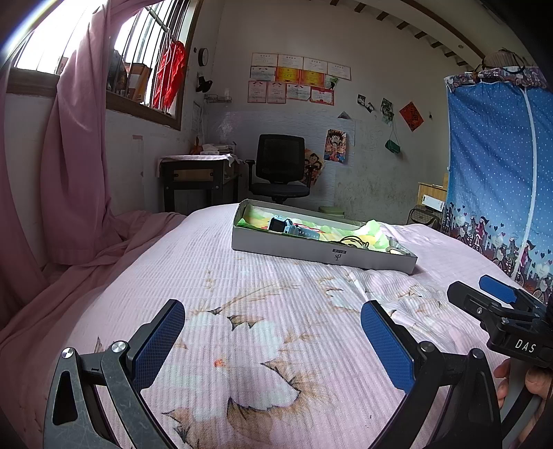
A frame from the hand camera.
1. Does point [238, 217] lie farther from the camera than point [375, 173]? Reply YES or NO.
NO
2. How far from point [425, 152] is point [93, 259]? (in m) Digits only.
3.37
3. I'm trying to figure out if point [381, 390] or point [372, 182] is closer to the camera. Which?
point [381, 390]
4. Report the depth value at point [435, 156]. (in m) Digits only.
2.19
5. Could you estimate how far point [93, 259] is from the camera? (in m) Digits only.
0.44
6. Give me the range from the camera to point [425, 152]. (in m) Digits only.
2.18
